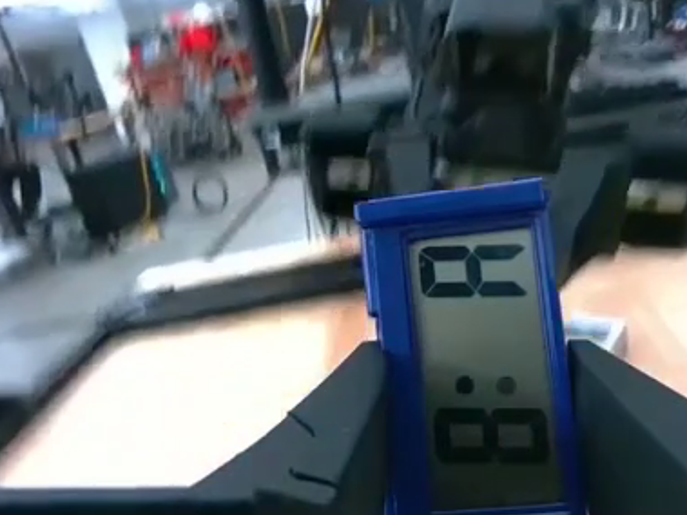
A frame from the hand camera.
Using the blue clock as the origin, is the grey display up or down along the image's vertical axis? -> up
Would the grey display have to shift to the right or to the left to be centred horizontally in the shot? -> left
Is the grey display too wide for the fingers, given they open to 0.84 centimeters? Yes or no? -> yes
